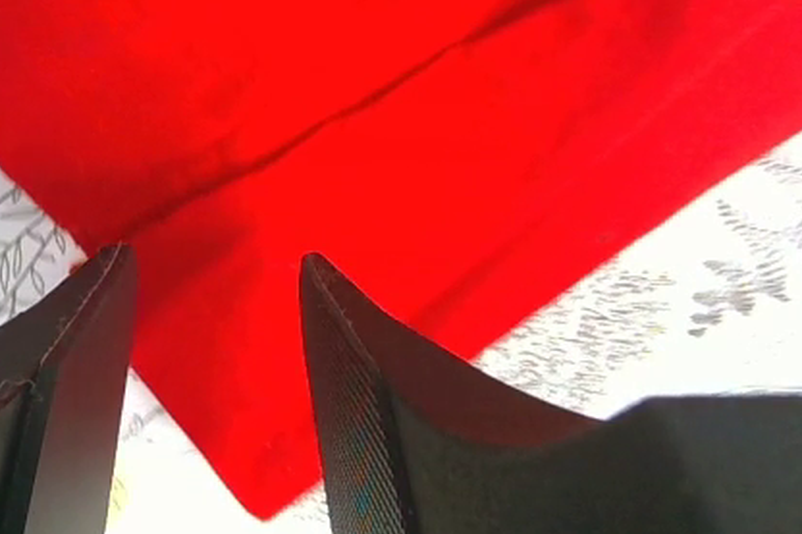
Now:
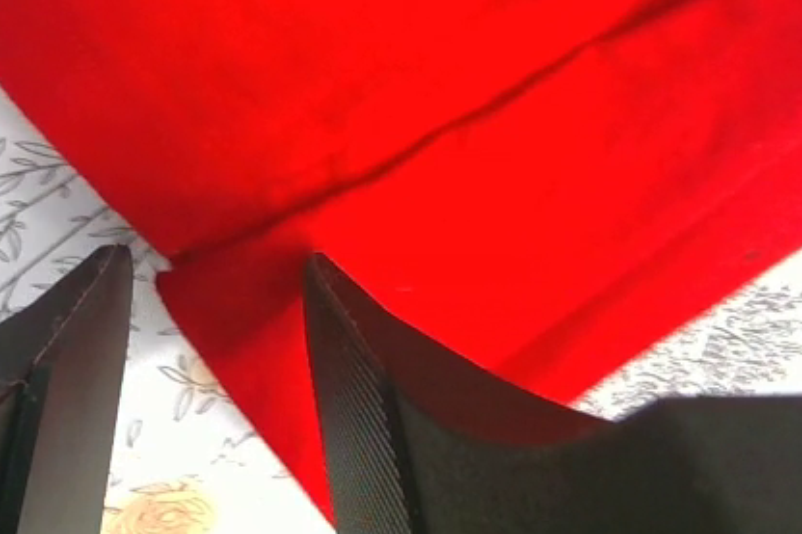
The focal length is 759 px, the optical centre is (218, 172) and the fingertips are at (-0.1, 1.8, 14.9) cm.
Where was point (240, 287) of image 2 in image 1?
[143, 266]
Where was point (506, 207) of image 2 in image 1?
[384, 191]
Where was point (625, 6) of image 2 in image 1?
[481, 13]
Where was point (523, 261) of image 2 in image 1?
[402, 242]
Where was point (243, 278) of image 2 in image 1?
[150, 260]
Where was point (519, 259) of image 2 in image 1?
[398, 240]
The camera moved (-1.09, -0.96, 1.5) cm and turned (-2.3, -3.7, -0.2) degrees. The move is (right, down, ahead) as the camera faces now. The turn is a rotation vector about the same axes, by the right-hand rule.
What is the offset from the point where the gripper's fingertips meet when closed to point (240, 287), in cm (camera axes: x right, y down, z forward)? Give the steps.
Match in image 1: (143, 266)
Lens distortion: small
With the camera's turn undone = (143, 266) rotated by (2.3, 3.7, 0.2) degrees = (192, 235)
Shift in y = 235 − 287 = -52 px
Pixels from centre = 235 − 172 = 63 px
Depth = (focal length × move down − pixels from centre × move ahead) / shift = (759 × (-0.96) − 63 × 1.5) / (-52) = (-728.64 − 94.5) / (-52) = -823.14 / (-52) = 15.8 cm
Right of the camera = (x − centre x) × depth / focal length = (240 − 218) × 15.8 / 759 = 0.5 cm
Down from the camera = (y − centre y) × depth / focal length = (287 − 172) × 15.8 / 759 = 2.4 cm
Offset = (right, down, depth) − fingertips = (0.5, 2.4, 15.8) − (-0.1, 1.8, 14.9) = (0.6, 0.6, 0.9) cm
Would closing now pinch that exact spot? maybe
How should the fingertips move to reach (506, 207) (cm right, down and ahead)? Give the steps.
Match in image 1: (384, 191)
Lens distortion: small
With the camera's turn undone = (384, 191) rotated by (2.3, 3.7, 0.2) degrees = (436, 161)
Shift in x = 436 − 506 = -70 px
Pixels from centre = 436 − 218 = 218 px
Depth = (focal length × move right − pixels from centre × move ahead) / shift = (759 × (-1.09) − 218 × 1.5) / (-70) = (-827.31 − 327) / (-70) = -1154.31 / (-70) = 16.5 cm
Right of the camera = (x − centre x) × depth / focal length = (506 − 218) × 16.5 / 759 = 6.3 cm
Down from the camera = (y − centre y) × depth / focal length = (207 − 172) × 16.5 / 759 = 0.8 cm
Offset = (right, down, depth) − fingertips = (6.3, 0.8, 16.5) − (-0.1, 1.8, 14.9) = (6.4, -1.0, 1.6) cm
Would closing now pinch that exact spot? no
